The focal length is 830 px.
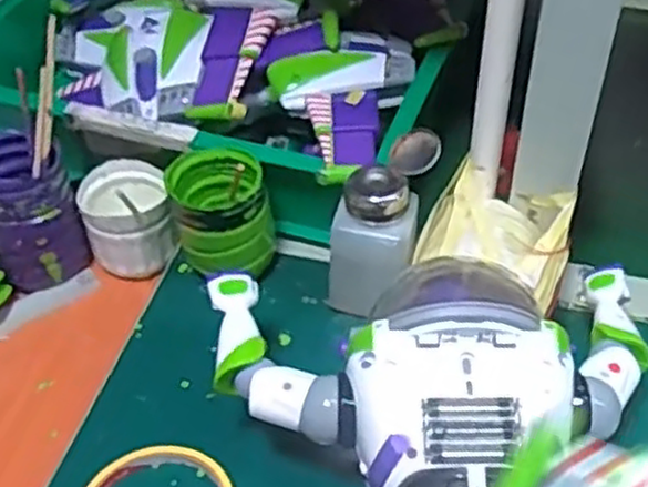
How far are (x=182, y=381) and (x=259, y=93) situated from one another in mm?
241

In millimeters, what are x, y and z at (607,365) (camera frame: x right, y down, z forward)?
(159, 68, 451)

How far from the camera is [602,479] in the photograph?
0.244 m

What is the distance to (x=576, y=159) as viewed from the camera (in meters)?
0.493

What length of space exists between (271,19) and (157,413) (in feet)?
1.001

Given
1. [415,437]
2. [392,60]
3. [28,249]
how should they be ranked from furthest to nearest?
[392,60] → [28,249] → [415,437]

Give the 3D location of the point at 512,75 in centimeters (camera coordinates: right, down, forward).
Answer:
(11.0, -9.8, 48.3)

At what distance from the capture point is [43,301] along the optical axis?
59.5cm

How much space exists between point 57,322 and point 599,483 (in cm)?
43.6

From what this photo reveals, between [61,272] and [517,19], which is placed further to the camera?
[61,272]

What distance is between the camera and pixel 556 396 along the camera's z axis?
1.368 feet

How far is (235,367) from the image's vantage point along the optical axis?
450 mm

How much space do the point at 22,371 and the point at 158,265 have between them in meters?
0.117

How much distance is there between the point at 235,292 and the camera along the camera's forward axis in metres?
0.489

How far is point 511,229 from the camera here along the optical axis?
50.6cm

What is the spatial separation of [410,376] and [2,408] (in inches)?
10.77

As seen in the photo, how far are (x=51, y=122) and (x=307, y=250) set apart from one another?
0.643 feet

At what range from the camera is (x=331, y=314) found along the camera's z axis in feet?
1.900

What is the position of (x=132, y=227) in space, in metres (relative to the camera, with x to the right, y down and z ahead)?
(-0.129, -0.010, 0.573)

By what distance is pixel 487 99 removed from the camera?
0.495m

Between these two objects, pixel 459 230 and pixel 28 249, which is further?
pixel 28 249

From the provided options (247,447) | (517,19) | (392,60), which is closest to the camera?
(517,19)
